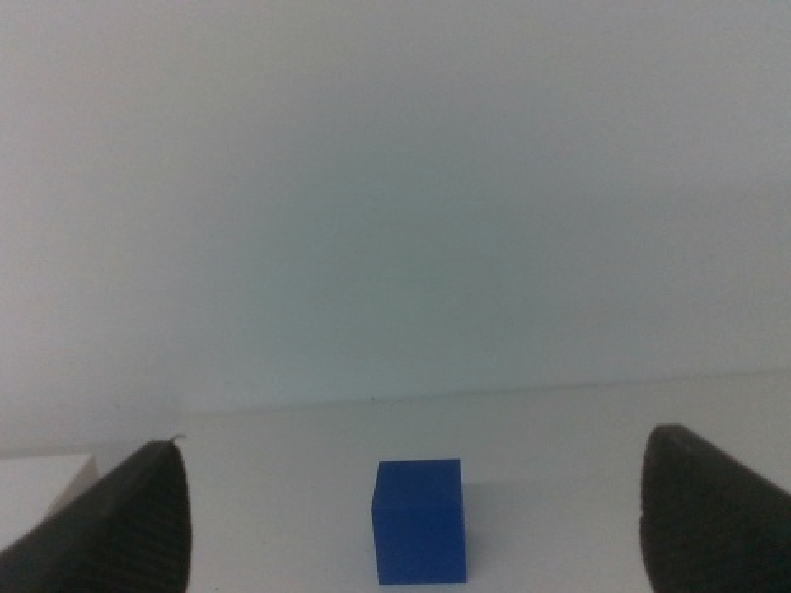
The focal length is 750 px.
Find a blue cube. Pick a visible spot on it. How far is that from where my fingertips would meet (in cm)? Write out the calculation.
Where the fingertips would meet: pixel (414, 491), depth ≈ 11.9 cm
Blue cube: pixel (417, 519), depth ≈ 41.2 cm
Forward = object depth − fingertip depth = 41.2 − 11.9 = 29.3 cm
Right of the fingertips ≈ 1.2 cm
Down from the fingertips ≈ 9.2 cm
Total distance = √(forward² + right² + down²) = √(29.3² + 1.2² + 9.2²) = 30.7 cm
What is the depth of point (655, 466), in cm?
11.2
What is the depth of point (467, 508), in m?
0.50
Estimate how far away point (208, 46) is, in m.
0.57
